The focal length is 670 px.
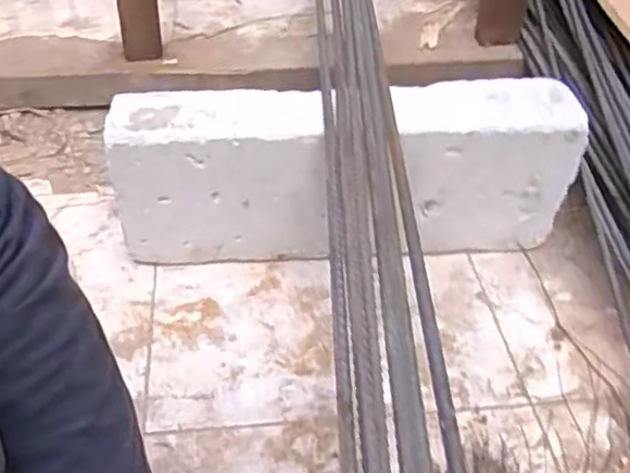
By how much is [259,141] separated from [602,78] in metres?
0.604

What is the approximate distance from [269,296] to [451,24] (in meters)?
0.796

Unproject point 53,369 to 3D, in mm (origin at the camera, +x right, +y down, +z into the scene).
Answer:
(-113, 57, 281)

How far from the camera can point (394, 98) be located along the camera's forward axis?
30.21 inches

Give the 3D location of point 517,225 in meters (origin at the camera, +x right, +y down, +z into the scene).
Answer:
(0.249, -0.013, 0.843)

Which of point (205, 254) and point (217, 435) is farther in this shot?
point (205, 254)

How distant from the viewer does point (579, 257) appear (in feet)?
2.899

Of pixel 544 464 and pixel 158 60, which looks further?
pixel 158 60

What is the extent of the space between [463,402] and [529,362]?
0.098m

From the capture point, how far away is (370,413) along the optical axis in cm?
44.4

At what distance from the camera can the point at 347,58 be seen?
2.687 feet

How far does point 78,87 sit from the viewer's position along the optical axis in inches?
43.21

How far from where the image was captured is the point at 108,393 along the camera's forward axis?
29.5 centimetres

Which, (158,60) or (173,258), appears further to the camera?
(158,60)

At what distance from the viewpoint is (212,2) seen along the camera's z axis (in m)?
1.453

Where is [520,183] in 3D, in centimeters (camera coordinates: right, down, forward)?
(23.9, -6.2, 79.5)

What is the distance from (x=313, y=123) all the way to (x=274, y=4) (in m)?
0.813

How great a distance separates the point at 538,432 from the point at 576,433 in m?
0.037

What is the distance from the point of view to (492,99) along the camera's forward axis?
76.8cm

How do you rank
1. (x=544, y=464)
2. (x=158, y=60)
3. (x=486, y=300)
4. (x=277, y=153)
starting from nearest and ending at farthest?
1. (x=544, y=464)
2. (x=277, y=153)
3. (x=486, y=300)
4. (x=158, y=60)

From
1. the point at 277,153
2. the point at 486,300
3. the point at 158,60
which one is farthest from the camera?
the point at 158,60

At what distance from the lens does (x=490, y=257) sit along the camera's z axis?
0.871m

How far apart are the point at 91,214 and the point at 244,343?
1.055ft
